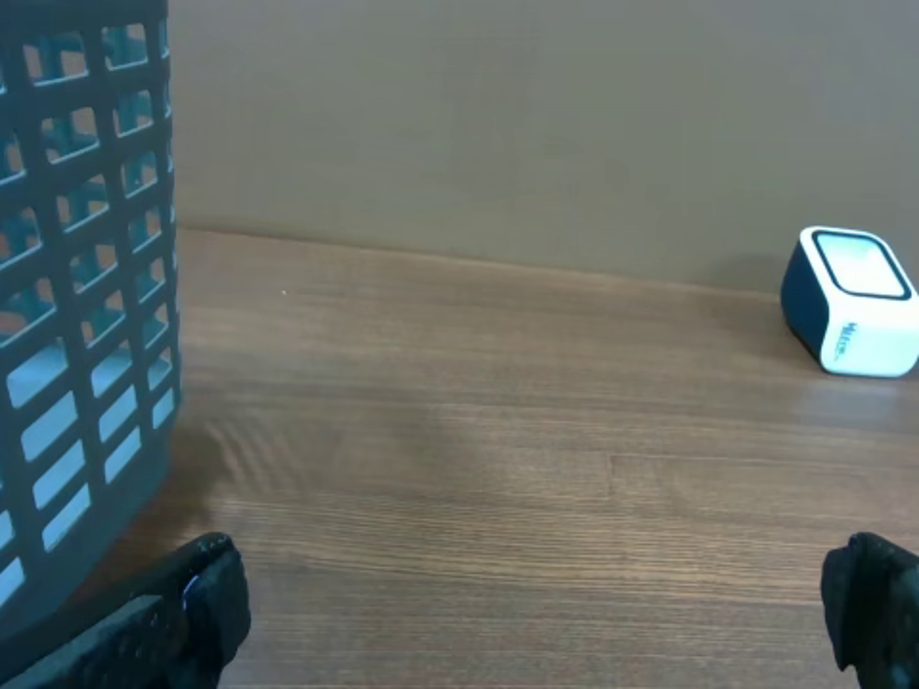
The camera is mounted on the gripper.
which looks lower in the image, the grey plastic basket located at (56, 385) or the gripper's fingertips The gripper's fingertips.
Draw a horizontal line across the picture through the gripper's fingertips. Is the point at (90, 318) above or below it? Above.
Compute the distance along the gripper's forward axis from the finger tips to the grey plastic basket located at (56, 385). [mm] About 114 millimetres.
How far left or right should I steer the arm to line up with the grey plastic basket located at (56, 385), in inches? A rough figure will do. Left 7 inches.
